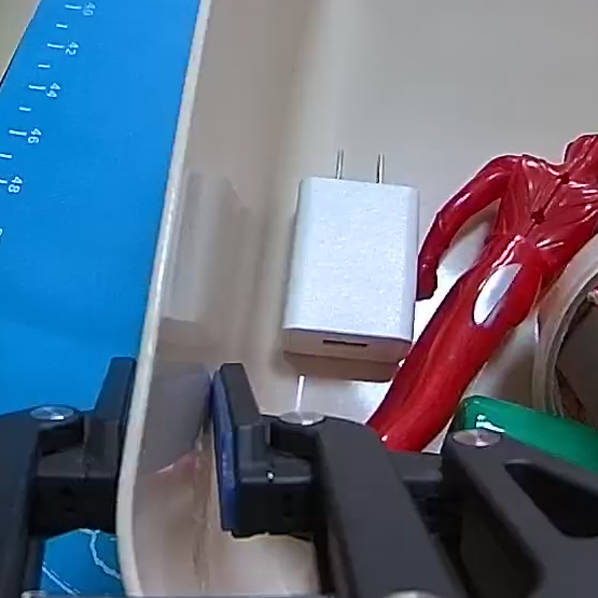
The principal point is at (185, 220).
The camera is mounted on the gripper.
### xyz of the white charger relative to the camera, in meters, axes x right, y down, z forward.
(0.047, 0.020, 0.212)

